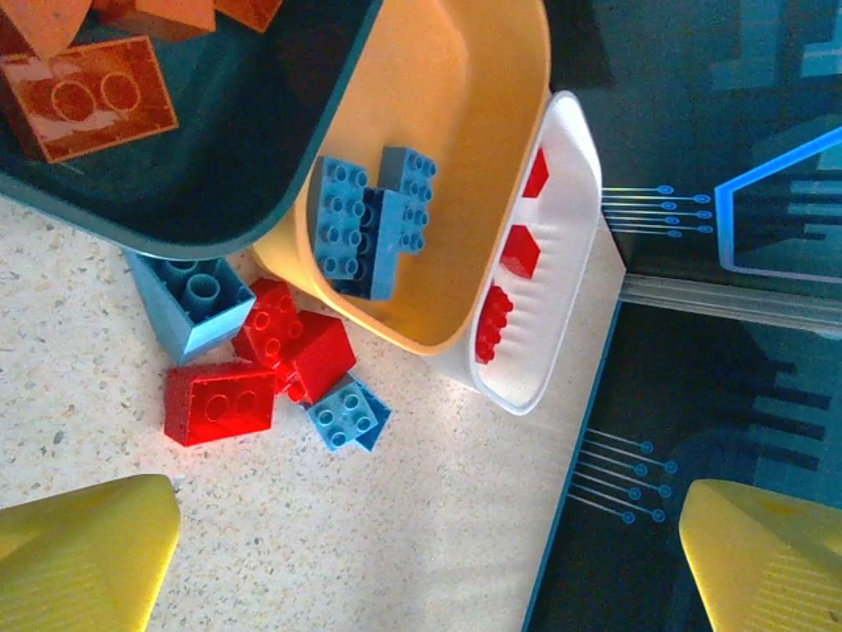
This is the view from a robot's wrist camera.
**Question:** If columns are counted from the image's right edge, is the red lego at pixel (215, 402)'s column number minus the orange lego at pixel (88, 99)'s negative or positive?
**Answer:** negative

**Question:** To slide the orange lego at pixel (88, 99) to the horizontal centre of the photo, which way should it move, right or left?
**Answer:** right

